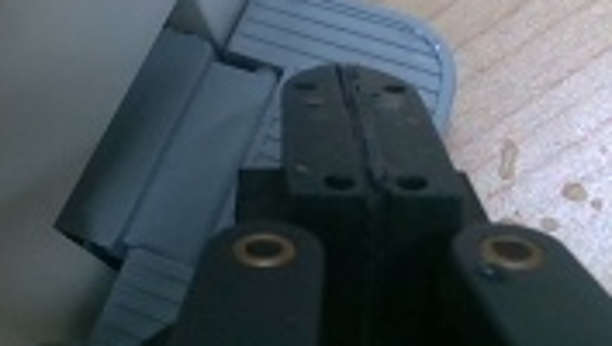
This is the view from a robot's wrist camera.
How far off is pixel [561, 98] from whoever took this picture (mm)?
128 mm

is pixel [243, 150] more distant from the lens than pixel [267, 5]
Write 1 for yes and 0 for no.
0

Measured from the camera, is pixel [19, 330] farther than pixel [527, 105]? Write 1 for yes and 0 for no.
0

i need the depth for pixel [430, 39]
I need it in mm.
127 mm

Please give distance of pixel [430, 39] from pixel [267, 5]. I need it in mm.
29 mm

